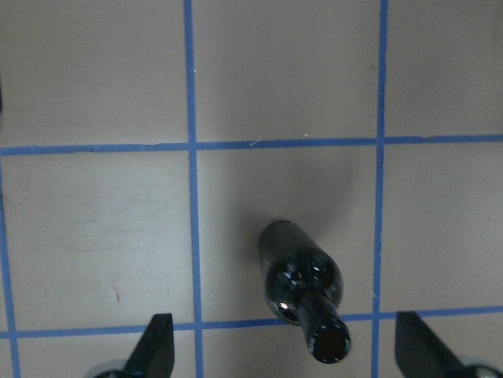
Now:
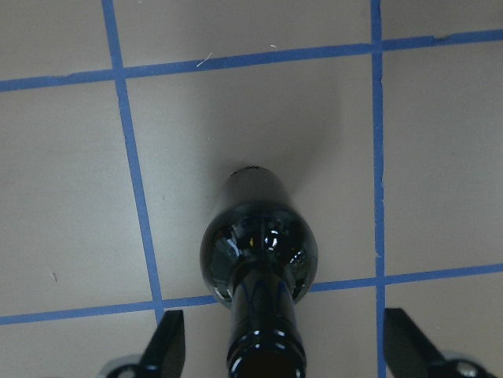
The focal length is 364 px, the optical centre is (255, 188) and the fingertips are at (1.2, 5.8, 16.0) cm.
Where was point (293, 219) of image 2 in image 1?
[327, 260]
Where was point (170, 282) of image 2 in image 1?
[210, 307]
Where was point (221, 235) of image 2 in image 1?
[279, 270]
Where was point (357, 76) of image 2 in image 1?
[366, 161]
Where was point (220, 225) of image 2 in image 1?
[279, 263]
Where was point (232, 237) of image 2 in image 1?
[287, 271]
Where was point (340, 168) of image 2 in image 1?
[349, 226]
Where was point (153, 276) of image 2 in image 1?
[197, 302]
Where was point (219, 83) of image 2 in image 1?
[265, 158]
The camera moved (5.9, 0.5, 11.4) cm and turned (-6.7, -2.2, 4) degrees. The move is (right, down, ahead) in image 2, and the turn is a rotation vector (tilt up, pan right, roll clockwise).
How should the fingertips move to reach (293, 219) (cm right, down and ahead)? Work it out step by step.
Same point in image 1: (327, 260)
Lens distortion: small
With the camera's turn undone = (327, 260) rotated by (6.7, 2.2, -4) degrees = (344, 211)
Disparity in x = 344 - 293 = 51 px
Pixels from centre = 344 - 255 = 89 px
Depth = (focal length × move right - pixels from centre × move ahead) / disparity = (364 × 5.9 - 89 × 11.4) / 51 = (2147.6 - 1014.6) / 51 = 1133 / 51 = 22.2 cm
Right of the camera = (x - centre x) × depth / focal length = (293 - 255) × 22.2 / 364 = 2.3 cm
Down from the camera = (y - centre y) × depth / focal length = (219 - 188) × 22.2 / 364 = 1.9 cm
From the fingertips = (right, down, depth) - fingertips = (2.3, 1.9, 22.2) - (1.2, 5.8, 16.0) = (1.1, -3.9, 6.2) cm
Between the fingers? no
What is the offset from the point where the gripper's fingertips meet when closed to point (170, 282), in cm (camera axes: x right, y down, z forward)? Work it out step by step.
Same point in image 1: (210, 307)
Lens distortion: small
With the camera's turn undone = (210, 307) rotated by (6.7, 2.2, -4) degrees = (232, 263)
Disparity in x = 232 - 170 = 62 px
Pixels from centre = 232 - 255 = -23 px
Depth = (focal length × move right - pixels from centre × move ahead) / disparity = (364 × 5.9 - (-23) × 11.4) / 62 = (2147.6 - (-262.2)) / 62 = 2409.8 / 62 = 38.9 cm
Right of the camera = (x - centre x) × depth / focal length = (170 - 255) × 38.9 / 364 = -9.1 cm
Down from the camera = (y - centre y) × depth / focal length = (282 - 188) × 38.9 / 364 = 10.0 cm
From the fingertips = (right, down, depth) - fingertips = (-9.1, 10.0, 38.9) - (1.2, 5.8, 16.0) = (-10.3, 4.2, 22.9) cm
Between the fingers? no
